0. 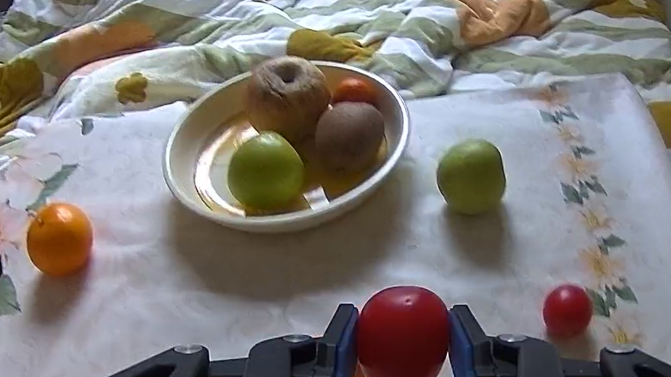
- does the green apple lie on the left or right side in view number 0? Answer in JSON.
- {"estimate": "right"}
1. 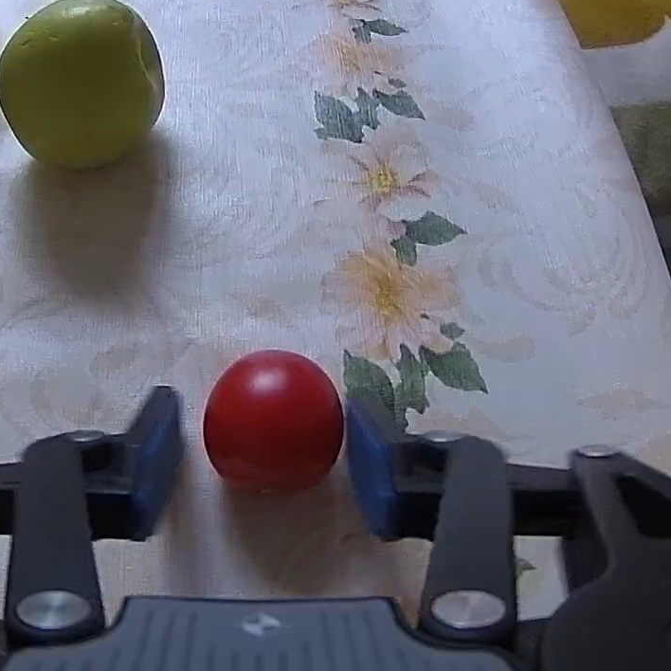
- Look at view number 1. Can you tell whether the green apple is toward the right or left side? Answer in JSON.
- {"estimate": "left"}
